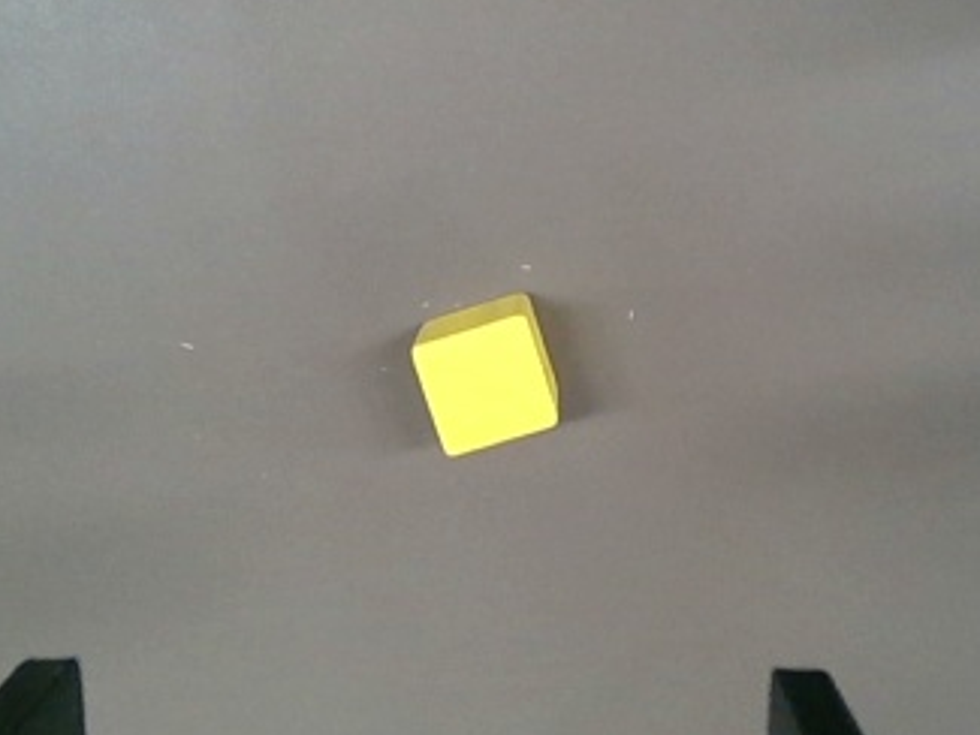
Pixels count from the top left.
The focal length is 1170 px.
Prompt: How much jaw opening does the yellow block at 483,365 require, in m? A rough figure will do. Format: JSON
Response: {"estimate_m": 0.05}

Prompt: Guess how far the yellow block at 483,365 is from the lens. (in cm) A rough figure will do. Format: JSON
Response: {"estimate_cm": 47}

